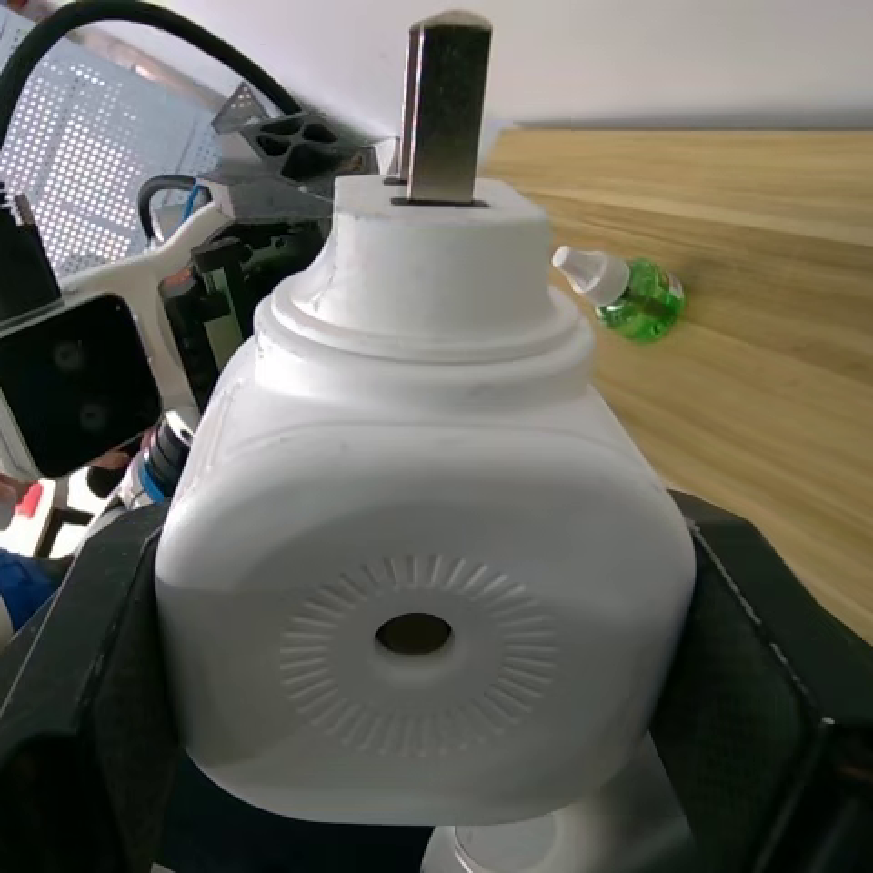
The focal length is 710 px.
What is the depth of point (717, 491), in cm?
34.3
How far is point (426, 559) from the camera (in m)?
0.07
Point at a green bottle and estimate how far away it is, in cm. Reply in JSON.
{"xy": [639, 301], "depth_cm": 40.1}
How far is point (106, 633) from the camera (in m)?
0.07
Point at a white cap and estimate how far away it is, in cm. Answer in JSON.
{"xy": [599, 277], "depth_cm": 39.5}
